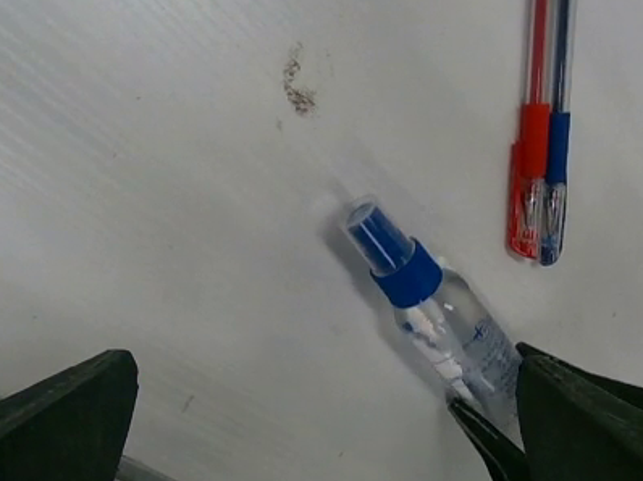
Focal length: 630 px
Looking at the gripper, is the blue cap at pixel (404, 270) off to its left or its right?
A: left
B: right
B: right
What forward distance along the approach axis separates the fingertips from the blue pen at pixel (554, 213)?
A: 8.6 in
B: 4.6 in
B: 4.6 in
need to line the fingers up with the blue pen at pixel (554, 213), which way, left or right?
A: left
B: right
B: right
How far forward, along the gripper's axis, is the blue cap at pixel (404, 270) from the tips of the jaws?
A: 3.9 in
B: 2.5 in
B: 2.5 in
